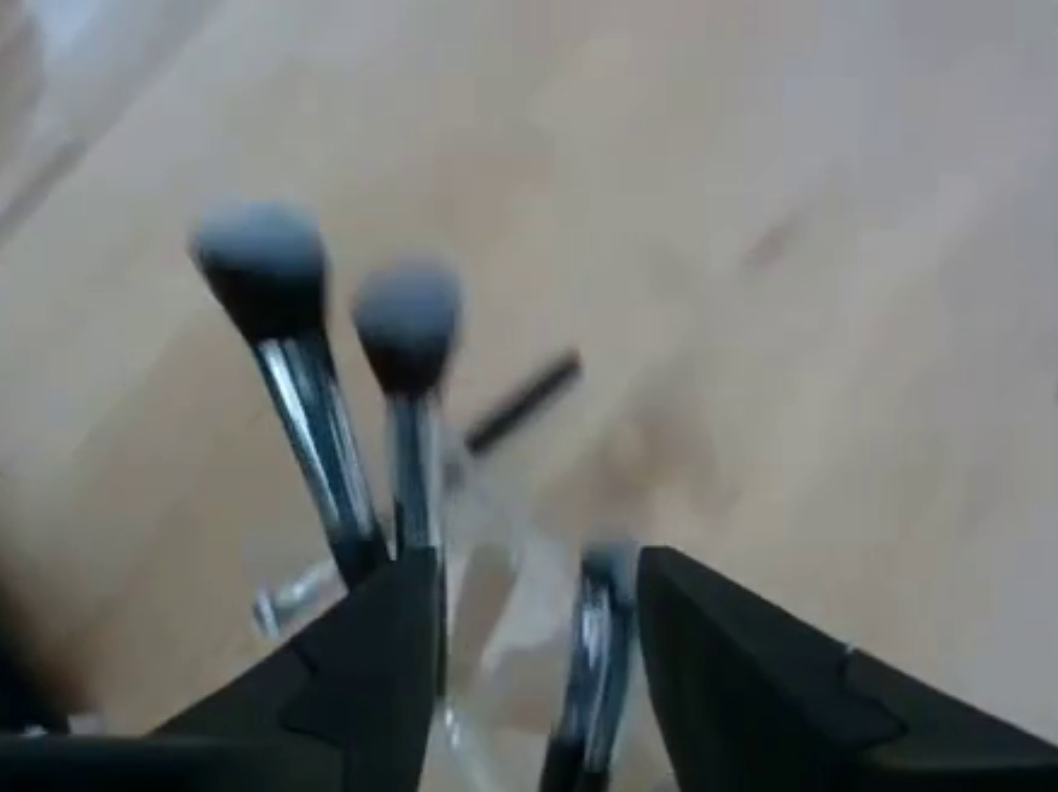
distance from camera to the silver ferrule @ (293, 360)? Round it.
About 15 cm.
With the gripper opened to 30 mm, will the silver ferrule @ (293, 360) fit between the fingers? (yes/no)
Yes.
